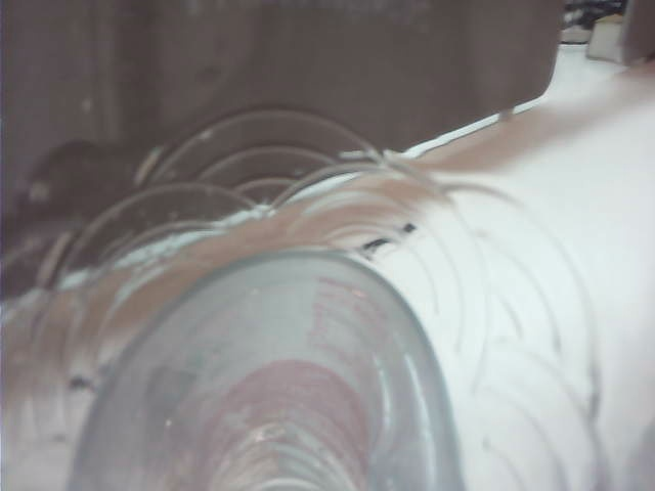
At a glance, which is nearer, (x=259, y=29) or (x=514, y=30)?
(x=259, y=29)

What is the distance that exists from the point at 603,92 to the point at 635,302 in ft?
1.82

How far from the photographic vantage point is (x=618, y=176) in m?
0.58

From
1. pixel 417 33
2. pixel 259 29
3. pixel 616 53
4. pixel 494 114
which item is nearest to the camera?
pixel 259 29

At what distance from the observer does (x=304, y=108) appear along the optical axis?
510 millimetres

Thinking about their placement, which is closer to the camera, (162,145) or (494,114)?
(162,145)

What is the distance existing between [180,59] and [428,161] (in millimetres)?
338

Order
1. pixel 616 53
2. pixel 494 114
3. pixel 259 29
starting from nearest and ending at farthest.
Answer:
pixel 259 29
pixel 494 114
pixel 616 53

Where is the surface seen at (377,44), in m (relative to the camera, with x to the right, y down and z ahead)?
(0.045, -0.223, 0.514)

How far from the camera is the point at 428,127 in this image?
0.63 m

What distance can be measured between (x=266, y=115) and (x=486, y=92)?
339mm

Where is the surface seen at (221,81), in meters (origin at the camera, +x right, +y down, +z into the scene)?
(-0.118, -0.170, 0.478)

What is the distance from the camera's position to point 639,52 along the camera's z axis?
34.49 inches

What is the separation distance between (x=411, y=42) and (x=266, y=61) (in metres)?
0.18

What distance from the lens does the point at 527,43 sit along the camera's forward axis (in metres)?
0.66

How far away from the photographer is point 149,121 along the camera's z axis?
1.527ft

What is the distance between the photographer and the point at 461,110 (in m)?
0.65

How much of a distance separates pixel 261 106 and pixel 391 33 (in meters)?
0.17

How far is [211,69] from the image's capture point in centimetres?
46.9

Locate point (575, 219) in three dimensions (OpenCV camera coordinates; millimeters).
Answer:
(262, -30, 511)

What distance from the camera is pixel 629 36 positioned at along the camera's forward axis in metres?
0.85

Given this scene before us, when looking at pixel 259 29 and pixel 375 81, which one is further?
pixel 375 81

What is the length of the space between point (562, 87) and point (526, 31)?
0.24 meters
